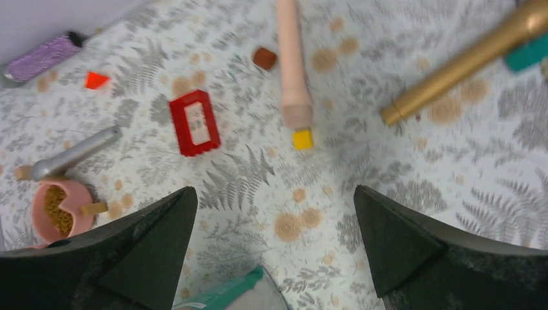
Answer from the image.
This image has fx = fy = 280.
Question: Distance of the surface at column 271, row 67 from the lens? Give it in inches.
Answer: 17.6

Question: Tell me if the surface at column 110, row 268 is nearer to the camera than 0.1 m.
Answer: yes

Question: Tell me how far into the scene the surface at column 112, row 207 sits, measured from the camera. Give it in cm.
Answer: 56.6

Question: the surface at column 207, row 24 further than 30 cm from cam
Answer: yes

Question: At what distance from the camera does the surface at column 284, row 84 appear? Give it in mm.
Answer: 409

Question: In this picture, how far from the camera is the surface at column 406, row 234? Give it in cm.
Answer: 9.1

